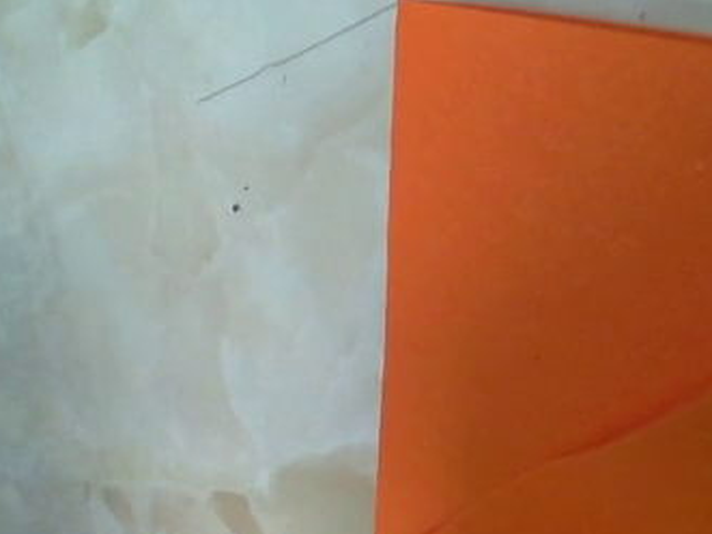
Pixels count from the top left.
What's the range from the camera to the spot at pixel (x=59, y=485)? 16.0 cm
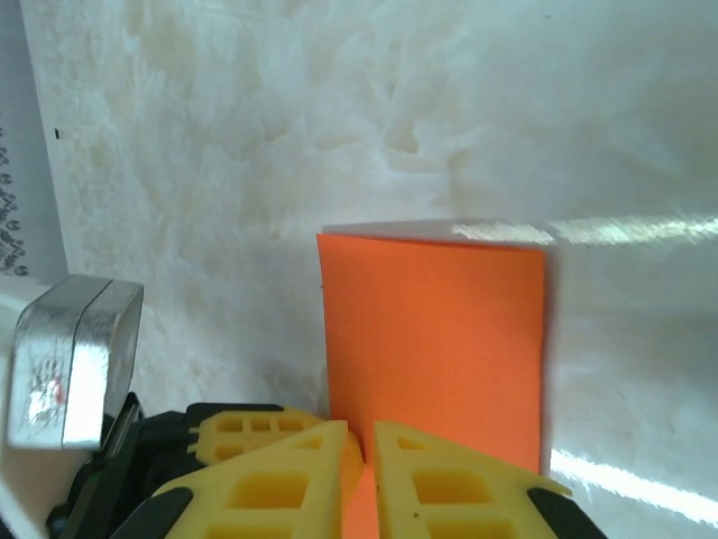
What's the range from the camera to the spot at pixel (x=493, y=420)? 13.5 cm
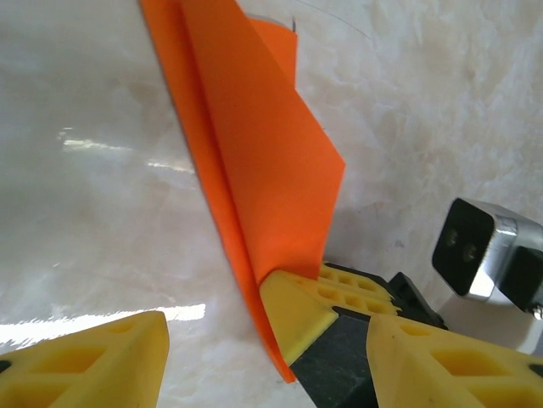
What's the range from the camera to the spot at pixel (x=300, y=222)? 15.2 cm
